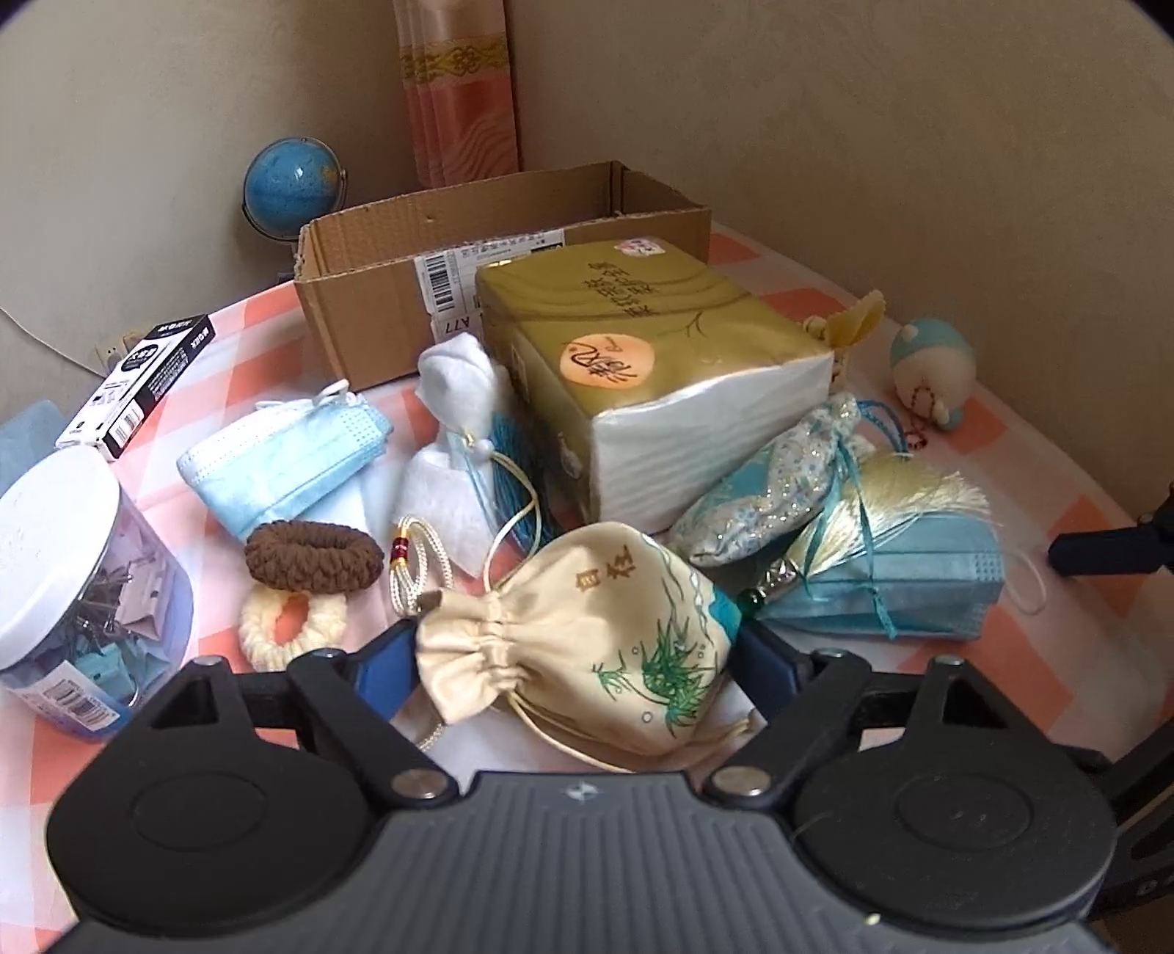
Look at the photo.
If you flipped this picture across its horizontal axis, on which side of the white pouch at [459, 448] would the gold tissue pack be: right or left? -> right
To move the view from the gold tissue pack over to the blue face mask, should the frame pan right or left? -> left
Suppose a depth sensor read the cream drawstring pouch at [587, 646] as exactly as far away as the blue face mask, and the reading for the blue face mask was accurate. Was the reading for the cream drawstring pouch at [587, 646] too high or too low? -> too high
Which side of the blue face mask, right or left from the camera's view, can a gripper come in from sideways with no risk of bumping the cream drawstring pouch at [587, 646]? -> left
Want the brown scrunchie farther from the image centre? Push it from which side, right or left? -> right
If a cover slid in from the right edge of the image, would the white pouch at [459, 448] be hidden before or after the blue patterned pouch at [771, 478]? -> after
